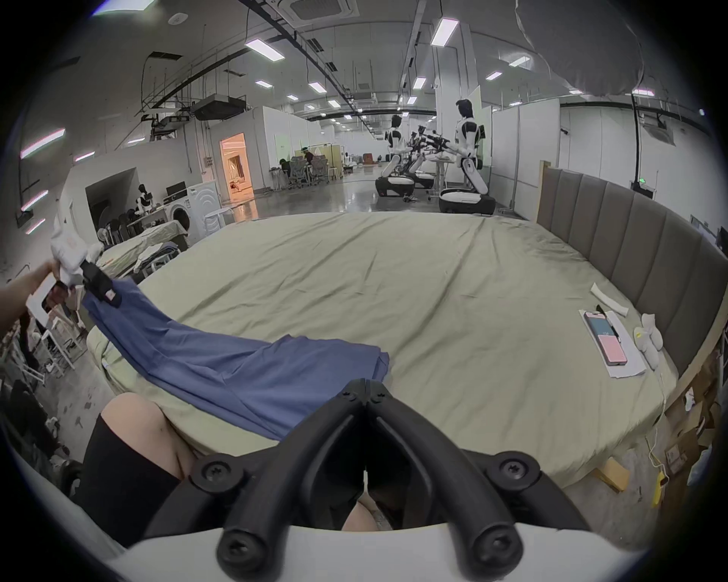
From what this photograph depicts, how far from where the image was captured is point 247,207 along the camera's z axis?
15.397 feet

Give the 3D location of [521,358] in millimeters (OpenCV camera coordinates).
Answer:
(268, 115, 292)

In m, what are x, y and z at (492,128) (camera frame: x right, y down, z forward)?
(2.437, -3.082, 2.819)

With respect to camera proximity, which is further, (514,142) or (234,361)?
(514,142)

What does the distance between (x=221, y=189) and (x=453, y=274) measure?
8835 millimetres

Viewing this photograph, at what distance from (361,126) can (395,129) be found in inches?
180.33

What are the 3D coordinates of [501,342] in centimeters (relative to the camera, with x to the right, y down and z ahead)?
(24.5, 9.1, 32.8)

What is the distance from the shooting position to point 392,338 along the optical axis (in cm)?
35.8

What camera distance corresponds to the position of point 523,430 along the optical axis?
0.19 m

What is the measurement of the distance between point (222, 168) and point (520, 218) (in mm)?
8869

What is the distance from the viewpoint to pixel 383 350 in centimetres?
33.8

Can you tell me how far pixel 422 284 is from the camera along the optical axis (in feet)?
1.61

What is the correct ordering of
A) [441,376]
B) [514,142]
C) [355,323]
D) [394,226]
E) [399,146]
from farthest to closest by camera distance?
[399,146] → [514,142] → [394,226] → [355,323] → [441,376]

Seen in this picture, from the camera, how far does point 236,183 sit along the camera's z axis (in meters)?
6.71

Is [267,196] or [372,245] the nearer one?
[372,245]

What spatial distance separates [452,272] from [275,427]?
0.51m

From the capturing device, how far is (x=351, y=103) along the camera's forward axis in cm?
603.3

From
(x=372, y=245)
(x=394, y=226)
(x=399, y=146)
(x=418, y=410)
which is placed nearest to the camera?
(x=418, y=410)

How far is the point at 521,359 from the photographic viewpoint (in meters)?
0.29

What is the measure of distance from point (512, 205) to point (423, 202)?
1.53m

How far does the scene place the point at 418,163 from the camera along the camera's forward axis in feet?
14.61

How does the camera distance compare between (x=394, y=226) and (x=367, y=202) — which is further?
(x=367, y=202)

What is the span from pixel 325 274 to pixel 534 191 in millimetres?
3210
